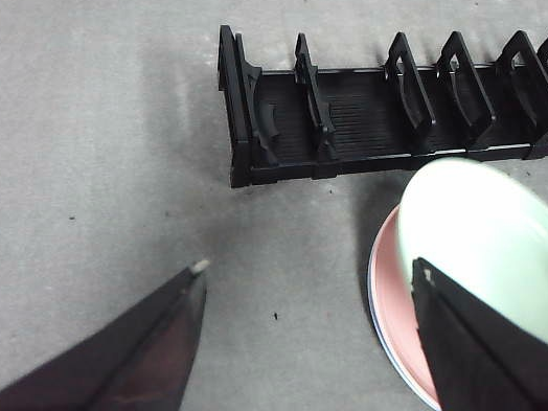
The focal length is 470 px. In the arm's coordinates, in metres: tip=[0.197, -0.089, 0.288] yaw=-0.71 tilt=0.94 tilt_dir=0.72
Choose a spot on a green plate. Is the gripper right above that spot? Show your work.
Green plate: pixel (501, 244)
Going straight down, the gripper lands at: (240, 398)
Offset right in the picture ≈ 0.201 m
Offset up in the picture ≈ 0.110 m
Picture right, in the arm's axes = (cos(yaw), sin(yaw)) = (cos(-0.71), sin(-0.71)) = (0.758, -0.652)
Picture up, in the arm's axes = (-sin(yaw), cos(yaw)) = (0.652, 0.758)
Move = offset right × picture right + offset up × picture up = 0.201 × (0.758, -0.652) + 0.110 × (0.652, 0.758) = (0.224, -0.048) m
Goal = tip + move = (0.197, -0.089) + (0.224, -0.048) = (0.421, -0.137) m
Distance to move = √(0.224² + (-0.048)²) = 0.229 m
Lined up (within 0.02 m)? 0.229 ≥ 0.02, so no
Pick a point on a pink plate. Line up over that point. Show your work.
Pink plate: pixel (385, 270)
Going straight down, the gripper lands at: (240, 398)
Offset right in the picture ≈ 0.111 m
Offset up in the picture ≈ 0.094 m
Picture right, in the arm's axes = (cos(yaw), sin(yaw)) = (cos(-0.71), sin(-0.71)) = (0.758, -0.652)
Picture up, in the arm's axes = (-sin(yaw), cos(yaw)) = (0.652, 0.758)
Move = offset right × picture right + offset up × picture up = 0.111 × (0.758, -0.652) + 0.094 × (0.652, 0.758) = (0.145, -0.001) m
Goal = tip + move = (0.197, -0.089) + (0.145, -0.001) = (0.342, -0.090) m
Distance to move = √(0.145² + (-0.001)²) = 0.145 m
Lined up to begin with (within 0.02 m)? 0.145 ≥ 0.02, so no
